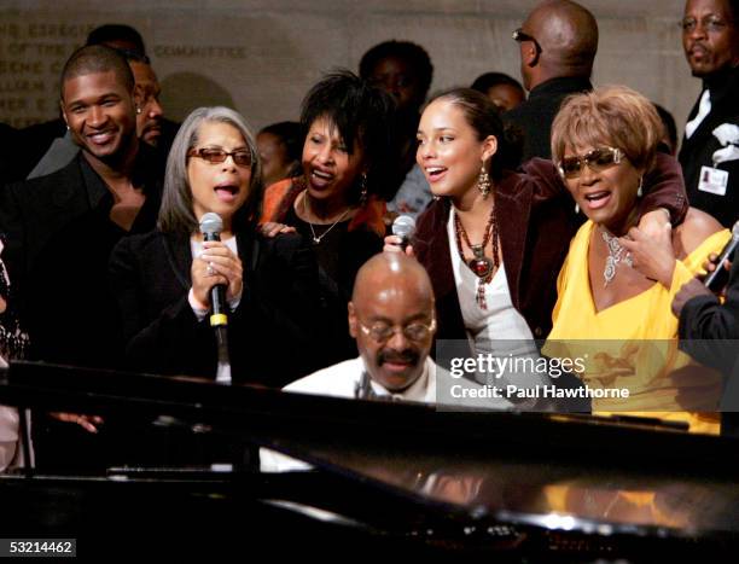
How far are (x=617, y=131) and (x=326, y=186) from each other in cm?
149

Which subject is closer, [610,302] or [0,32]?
[610,302]

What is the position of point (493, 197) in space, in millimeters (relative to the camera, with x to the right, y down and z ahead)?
(368, -251, 8211)

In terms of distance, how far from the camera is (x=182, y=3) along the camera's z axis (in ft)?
42.7

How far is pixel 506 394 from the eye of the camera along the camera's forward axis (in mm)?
7441

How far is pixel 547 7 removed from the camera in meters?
10.2

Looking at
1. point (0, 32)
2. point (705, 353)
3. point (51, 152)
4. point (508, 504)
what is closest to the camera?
point (508, 504)

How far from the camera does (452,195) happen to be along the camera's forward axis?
8211mm

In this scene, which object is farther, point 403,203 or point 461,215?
point 403,203

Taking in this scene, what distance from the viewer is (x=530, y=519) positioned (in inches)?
190

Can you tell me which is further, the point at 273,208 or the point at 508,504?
the point at 273,208

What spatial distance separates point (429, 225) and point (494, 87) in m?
4.08

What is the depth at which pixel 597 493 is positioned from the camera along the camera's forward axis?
5793mm

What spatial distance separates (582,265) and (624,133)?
0.41m

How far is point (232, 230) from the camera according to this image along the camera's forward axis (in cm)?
782

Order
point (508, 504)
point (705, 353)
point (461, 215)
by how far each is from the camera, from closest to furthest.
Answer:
point (508, 504)
point (705, 353)
point (461, 215)

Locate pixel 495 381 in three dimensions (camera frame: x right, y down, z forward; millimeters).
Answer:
(347, 273, 7598)

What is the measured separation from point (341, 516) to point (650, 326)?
73.1 inches

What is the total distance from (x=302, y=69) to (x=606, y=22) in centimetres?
148

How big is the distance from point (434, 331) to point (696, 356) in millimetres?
979

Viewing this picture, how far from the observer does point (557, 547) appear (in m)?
5.35

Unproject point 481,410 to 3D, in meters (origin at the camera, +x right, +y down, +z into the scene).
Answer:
(0.23, 0.26, 5.61)

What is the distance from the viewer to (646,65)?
13305 millimetres
